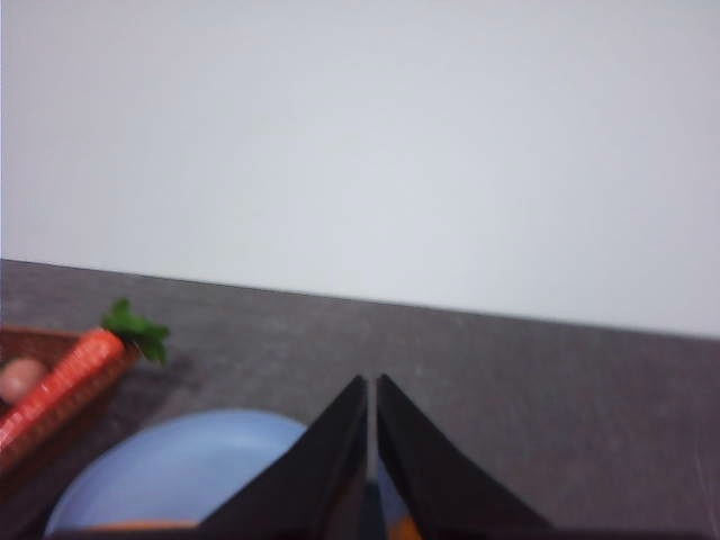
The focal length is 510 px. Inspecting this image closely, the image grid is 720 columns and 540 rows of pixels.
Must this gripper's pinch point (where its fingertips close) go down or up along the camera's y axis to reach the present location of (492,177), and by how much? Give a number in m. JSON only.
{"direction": "up", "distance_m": 0.155}

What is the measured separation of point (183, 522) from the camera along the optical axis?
0.362 meters

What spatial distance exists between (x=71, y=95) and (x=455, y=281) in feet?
2.143

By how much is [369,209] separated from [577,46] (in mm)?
338

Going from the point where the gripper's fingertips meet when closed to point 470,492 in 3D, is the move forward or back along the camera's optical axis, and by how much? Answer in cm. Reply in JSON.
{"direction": "back", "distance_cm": 5.1}

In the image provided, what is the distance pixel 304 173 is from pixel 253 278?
0.204 meters

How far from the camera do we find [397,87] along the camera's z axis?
675mm

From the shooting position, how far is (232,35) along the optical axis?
0.696 m

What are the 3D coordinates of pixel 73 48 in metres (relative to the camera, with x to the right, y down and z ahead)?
(-0.436, -0.325, 0.751)

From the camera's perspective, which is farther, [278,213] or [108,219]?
[108,219]

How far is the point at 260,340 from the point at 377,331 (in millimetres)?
159

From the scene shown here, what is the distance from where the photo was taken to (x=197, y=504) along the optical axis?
393mm

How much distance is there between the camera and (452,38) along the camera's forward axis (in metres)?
0.640

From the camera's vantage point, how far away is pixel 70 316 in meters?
0.717

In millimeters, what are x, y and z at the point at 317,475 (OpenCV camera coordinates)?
(-8, 31, 77)

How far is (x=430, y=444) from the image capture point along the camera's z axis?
0.086 m

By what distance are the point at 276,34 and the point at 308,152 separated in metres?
0.159

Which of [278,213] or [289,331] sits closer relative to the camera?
[289,331]

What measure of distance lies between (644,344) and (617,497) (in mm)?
332

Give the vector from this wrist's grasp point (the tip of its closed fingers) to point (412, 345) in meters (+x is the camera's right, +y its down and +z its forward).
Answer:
(0.056, 0.072, 0.543)

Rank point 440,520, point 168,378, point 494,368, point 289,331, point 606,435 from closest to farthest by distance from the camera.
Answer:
1. point 440,520
2. point 606,435
3. point 168,378
4. point 494,368
5. point 289,331

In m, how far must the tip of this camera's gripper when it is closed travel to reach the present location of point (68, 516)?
0.342

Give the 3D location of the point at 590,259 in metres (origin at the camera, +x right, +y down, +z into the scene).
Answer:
(0.308, -0.013, 0.709)

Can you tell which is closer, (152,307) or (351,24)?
(351,24)

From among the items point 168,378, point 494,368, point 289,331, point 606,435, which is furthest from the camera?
point 289,331

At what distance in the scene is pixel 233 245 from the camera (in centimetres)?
82.6

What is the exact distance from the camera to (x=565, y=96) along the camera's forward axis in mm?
637
